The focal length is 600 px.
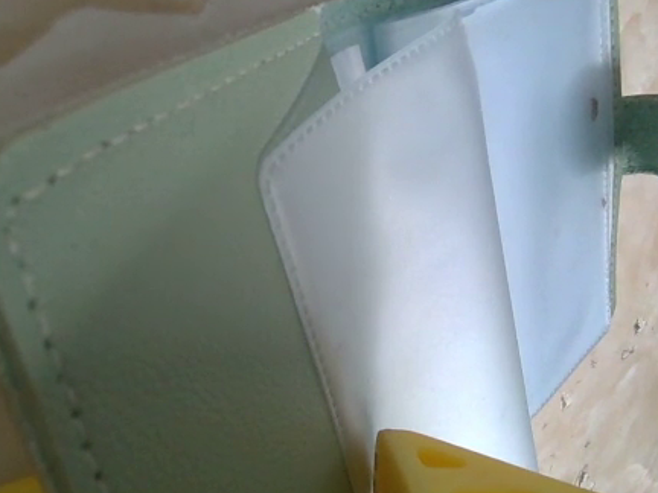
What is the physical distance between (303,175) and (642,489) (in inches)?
9.21

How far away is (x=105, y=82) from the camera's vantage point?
0.072m

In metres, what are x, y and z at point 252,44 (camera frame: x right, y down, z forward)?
(-0.009, -0.023, 0.069)

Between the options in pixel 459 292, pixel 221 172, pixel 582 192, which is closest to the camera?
pixel 221 172

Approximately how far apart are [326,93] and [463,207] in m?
0.038

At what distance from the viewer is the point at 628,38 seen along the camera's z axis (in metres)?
0.161

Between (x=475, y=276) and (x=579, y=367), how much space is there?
0.090 metres

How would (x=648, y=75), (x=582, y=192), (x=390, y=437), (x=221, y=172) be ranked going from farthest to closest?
(x=648, y=75) → (x=582, y=192) → (x=390, y=437) → (x=221, y=172)

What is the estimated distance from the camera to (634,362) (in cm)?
21.0

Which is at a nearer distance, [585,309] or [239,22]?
[239,22]

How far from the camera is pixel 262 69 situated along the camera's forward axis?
0.070 meters

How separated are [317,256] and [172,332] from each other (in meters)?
0.024

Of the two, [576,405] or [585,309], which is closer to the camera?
[585,309]

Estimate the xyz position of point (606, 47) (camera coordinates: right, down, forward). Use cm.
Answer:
(6.2, -4.5, 13.8)

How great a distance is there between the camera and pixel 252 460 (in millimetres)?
70

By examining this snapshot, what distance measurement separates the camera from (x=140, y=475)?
0.057 meters

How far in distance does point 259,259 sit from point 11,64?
0.036 meters

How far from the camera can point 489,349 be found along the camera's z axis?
118mm

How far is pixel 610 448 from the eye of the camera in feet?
0.695

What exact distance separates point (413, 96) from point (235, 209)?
37 millimetres

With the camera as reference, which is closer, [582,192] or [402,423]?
[402,423]

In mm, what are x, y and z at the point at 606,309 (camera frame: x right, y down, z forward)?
(77, 18, 172)

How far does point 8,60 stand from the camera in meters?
0.064
